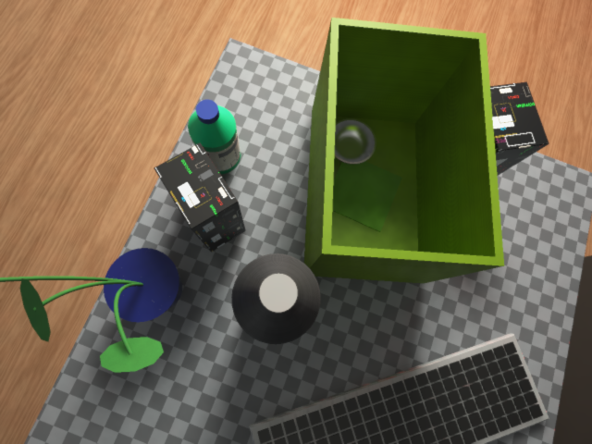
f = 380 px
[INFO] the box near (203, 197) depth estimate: 0.463 m.
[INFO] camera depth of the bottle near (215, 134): 0.533 m.
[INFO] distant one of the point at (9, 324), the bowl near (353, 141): The point at (9, 324).
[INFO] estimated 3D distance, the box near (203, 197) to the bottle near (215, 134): 0.116 m.
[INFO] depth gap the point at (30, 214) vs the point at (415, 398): 0.847 m.
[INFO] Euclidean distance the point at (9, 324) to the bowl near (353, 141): 1.367 m.
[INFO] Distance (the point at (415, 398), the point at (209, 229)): 0.392 m.
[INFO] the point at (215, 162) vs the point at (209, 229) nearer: The point at (209, 229).
